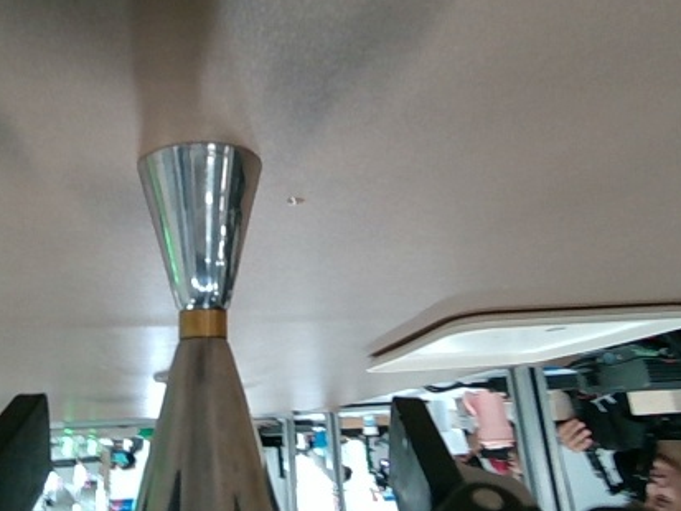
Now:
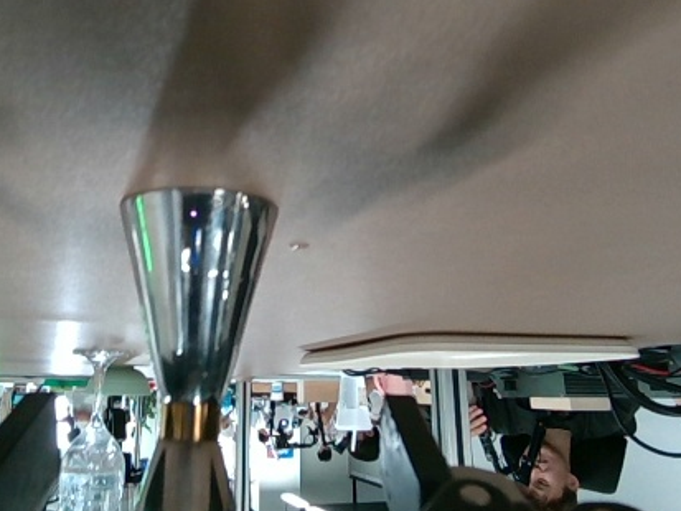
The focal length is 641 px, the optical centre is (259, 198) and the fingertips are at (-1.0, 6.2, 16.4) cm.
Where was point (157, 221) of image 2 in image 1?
[161, 172]
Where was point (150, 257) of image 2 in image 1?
[161, 205]
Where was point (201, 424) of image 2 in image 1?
[211, 325]
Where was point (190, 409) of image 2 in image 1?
[200, 312]
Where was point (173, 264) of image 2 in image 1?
[178, 204]
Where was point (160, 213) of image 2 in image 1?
[166, 166]
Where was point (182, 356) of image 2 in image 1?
[195, 280]
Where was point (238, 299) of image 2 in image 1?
[232, 228]
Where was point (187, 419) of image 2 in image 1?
[198, 321]
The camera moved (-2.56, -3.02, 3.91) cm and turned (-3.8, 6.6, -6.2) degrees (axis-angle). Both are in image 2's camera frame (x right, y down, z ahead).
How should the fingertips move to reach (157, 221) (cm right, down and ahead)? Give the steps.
Same point in image 1: (161, 172)
Lens distortion: small
Corrected for the turn = (161, 172) rotated by (3.8, -6.6, 6.2) degrees = (89, 113)
Parallax in y = 113 - 221 = -108 px
Pixels from centre = 113 - 198 = -85 px
Depth = (focal length * move down - pixels from centre * move ahead) / parallax = (641 * (-3.02) - (-85) * 3.91) / (-108) = (-1935.82 - (-332.35)) / (-108) = -1603.47 / (-108) = 14.8 cm
Right of the camera = (x - centre x) * depth / focal length = (157 - 259) * 14.8 / 641 = -2.4 cm
Down from the camera = (y - centre y) * depth / focal length = (221 - 198) * 14.8 / 641 = 0.5 cm
Offset = (right, down, depth) - fingertips = (-2.4, 0.5, 14.8) - (-1.0, 6.2, 16.4) = (-1.4, -5.7, -1.6) cm
Would closing now pinch that exact spot? no
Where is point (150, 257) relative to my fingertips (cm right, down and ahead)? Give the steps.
Same point in image 1: (161, 205)
Lens distortion: small
Corrected for the turn = (161, 205) rotated by (3.8, -6.6, 6.2) degrees = (86, 147)
Parallax in y = 147 - 257 = -110 px
Pixels from centre = 147 - 198 = -51 px
Depth = (focal length * move down - pixels from centre * move ahead) / parallax = (641 * (-3.02) - (-51) * 3.91) / (-110) = (-1935.82 - (-199.41)) / (-110) = -1736.41 / (-110) = 15.8 cm
Right of the camera = (x - centre x) * depth / focal length = (150 - 259) * 15.8 / 641 = -2.7 cm
Down from the camera = (y - centre y) * depth / focal length = (257 - 198) * 15.8 / 641 = 1.5 cm
Offset = (right, down, depth) - fingertips = (-2.7, 1.5, 15.8) - (-1.0, 6.2, 16.4) = (-1.7, -4.7, -0.6) cm
Would closing now pinch that exact spot? no
